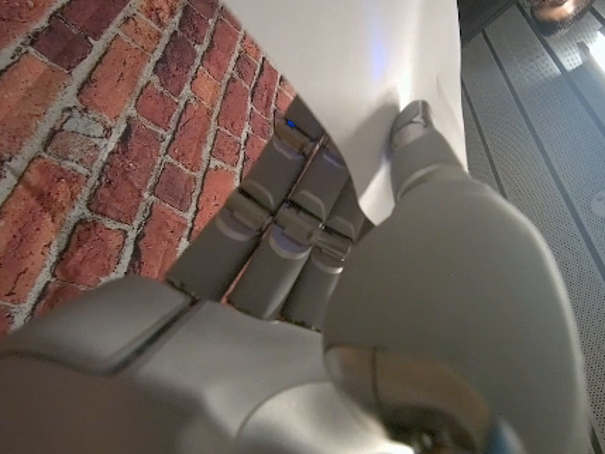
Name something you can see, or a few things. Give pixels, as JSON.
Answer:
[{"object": "sheet", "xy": [354, 65]}]

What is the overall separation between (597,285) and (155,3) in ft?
4.70

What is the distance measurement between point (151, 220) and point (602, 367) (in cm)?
124.9

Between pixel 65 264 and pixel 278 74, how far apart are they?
2.390ft

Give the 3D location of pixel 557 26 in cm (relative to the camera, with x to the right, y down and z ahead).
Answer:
(113.5, -82.4, 132.1)

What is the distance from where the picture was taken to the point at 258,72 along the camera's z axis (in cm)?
89.0

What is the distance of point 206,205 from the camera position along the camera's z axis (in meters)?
0.59

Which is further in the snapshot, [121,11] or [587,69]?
[587,69]

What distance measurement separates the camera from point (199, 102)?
701 millimetres

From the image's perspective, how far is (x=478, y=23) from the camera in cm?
181.3

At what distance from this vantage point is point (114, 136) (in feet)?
1.76

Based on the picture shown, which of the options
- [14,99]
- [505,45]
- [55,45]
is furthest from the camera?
[505,45]

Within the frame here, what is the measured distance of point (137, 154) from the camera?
55.3 cm

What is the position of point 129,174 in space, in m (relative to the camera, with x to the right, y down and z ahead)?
(-0.260, -0.073, 0.521)

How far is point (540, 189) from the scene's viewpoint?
1195mm

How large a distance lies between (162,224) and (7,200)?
0.17 m

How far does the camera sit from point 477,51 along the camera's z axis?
180.7cm

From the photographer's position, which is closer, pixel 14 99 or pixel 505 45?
pixel 14 99
